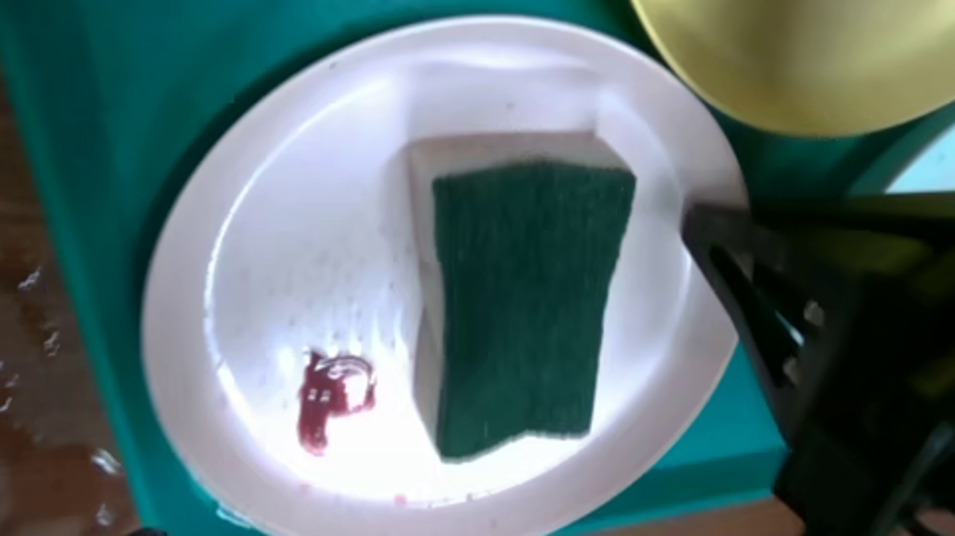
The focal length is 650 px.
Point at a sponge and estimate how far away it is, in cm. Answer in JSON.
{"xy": [535, 213], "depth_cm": 16.7}
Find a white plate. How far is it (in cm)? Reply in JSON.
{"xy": [282, 272], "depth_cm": 18.8}
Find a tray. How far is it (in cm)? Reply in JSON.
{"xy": [141, 56], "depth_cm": 15.2}
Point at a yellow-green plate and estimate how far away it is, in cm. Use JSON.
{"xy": [826, 56], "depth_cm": 20.0}
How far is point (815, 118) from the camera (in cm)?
19.7
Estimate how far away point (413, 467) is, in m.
0.242
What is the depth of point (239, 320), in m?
0.191
